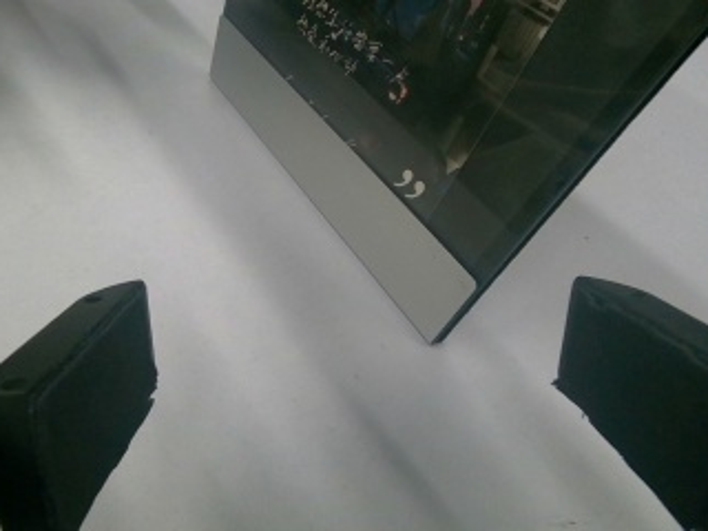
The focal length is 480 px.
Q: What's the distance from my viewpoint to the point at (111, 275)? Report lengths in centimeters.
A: Looks like 14.5 centimeters.
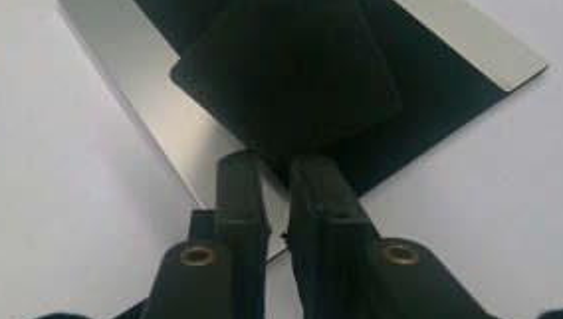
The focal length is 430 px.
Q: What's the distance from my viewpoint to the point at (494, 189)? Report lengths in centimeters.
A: Looks like 17.1 centimeters.
